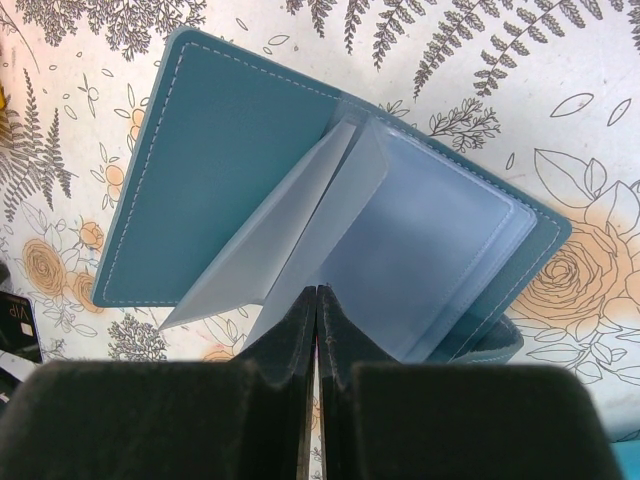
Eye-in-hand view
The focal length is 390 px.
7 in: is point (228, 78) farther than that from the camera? No.
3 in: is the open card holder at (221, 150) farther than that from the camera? Yes.
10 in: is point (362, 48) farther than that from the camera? No.
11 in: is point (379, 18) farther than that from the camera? No.
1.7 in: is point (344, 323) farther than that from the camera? Yes.
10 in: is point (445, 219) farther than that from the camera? No.
